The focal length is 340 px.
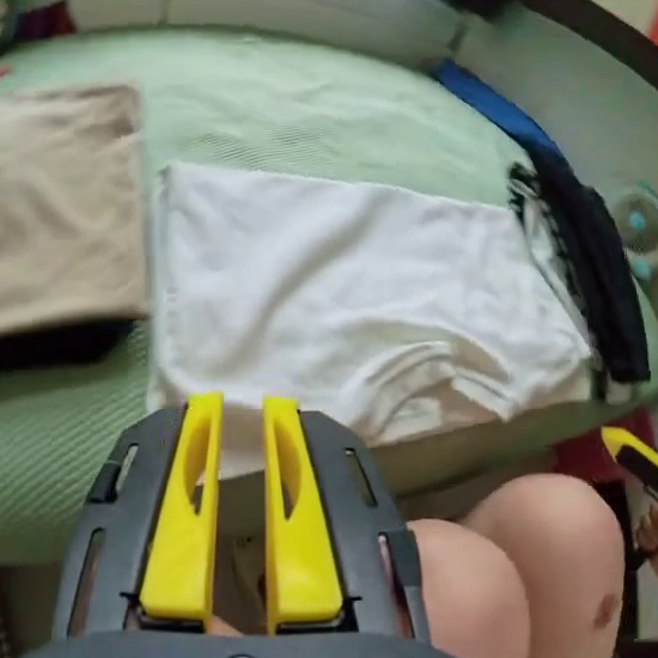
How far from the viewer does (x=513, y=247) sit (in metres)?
0.47

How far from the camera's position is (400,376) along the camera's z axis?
27.9 centimetres

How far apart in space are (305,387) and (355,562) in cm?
18.4

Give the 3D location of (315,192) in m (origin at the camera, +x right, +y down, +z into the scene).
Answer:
(-0.010, -0.153, 0.374)

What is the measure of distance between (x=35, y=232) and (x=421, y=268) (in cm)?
35.5

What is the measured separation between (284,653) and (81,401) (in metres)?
0.22

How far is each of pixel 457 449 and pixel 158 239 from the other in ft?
1.11

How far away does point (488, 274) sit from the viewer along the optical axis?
1.323 feet

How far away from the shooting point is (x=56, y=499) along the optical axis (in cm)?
15.1

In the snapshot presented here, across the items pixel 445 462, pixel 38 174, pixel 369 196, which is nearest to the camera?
pixel 38 174

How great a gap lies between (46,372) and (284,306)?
0.625 feet

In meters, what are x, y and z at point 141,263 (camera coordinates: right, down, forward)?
(-0.132, -0.054, 0.223)

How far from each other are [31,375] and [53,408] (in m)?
0.03

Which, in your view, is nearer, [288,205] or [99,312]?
[99,312]

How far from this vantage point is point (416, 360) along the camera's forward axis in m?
0.29

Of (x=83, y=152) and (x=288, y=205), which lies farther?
(x=288, y=205)

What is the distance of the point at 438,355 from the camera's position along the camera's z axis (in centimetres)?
30.2

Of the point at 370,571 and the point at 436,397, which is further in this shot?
the point at 436,397

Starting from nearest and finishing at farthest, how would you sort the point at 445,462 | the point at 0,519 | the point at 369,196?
the point at 0,519, the point at 445,462, the point at 369,196

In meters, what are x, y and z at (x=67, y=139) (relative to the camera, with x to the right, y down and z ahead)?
(-0.218, -0.194, 0.230)

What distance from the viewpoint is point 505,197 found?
589mm

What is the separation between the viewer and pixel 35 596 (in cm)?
31.8

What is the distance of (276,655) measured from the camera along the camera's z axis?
37 millimetres
